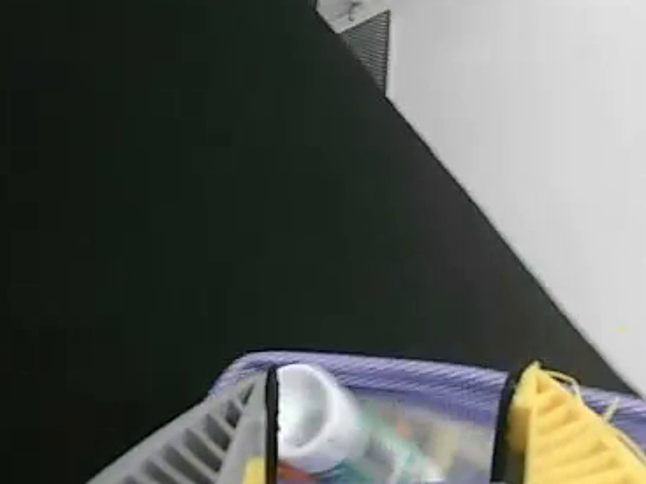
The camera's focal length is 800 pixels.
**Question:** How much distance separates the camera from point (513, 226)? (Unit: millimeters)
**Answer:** 1007 millimeters.

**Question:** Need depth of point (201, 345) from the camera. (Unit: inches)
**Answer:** 11.0 inches.

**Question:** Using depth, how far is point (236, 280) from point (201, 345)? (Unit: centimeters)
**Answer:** 3.5 centimeters.

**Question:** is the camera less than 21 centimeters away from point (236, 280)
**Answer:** No.

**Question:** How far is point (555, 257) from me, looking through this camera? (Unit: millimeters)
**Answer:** 942 millimeters.

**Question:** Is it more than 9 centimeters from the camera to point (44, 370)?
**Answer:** Yes.

